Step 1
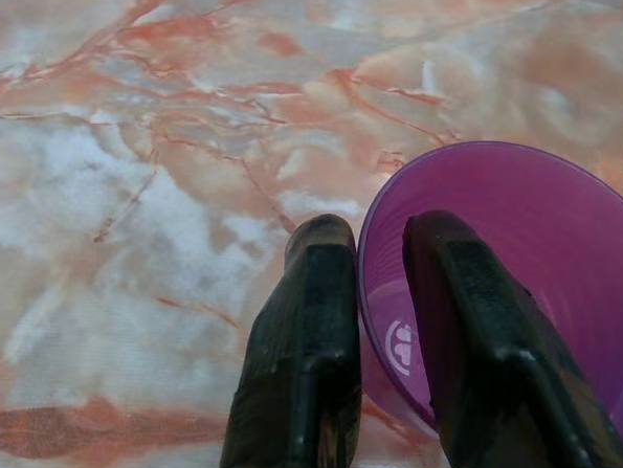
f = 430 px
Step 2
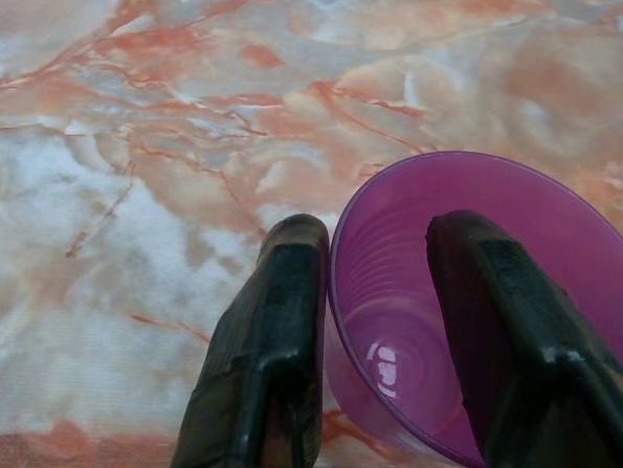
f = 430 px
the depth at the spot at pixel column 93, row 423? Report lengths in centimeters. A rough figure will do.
approx. 15 centimeters
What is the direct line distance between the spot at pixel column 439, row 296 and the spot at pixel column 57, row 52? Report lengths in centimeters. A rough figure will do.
approx. 26 centimeters
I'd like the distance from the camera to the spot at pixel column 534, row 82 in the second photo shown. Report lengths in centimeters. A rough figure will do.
approx. 27 centimeters
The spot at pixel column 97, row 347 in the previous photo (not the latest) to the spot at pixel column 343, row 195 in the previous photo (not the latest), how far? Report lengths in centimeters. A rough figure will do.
approx. 12 centimeters
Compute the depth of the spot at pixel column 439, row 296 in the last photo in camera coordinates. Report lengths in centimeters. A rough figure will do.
approx. 10 centimeters
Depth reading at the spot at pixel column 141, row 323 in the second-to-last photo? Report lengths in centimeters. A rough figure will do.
approx. 17 centimeters
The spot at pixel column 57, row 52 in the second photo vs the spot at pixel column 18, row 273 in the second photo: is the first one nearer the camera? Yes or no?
no
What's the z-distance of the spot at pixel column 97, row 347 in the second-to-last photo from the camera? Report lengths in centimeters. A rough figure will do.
approx. 16 centimeters
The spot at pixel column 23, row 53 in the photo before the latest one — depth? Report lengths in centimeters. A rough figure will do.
approx. 24 centimeters
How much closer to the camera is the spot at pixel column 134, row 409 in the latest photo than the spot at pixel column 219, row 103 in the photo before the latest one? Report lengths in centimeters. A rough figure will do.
8 centimeters
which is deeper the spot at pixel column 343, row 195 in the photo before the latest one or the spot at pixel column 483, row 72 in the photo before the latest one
the spot at pixel column 483, row 72 in the photo before the latest one
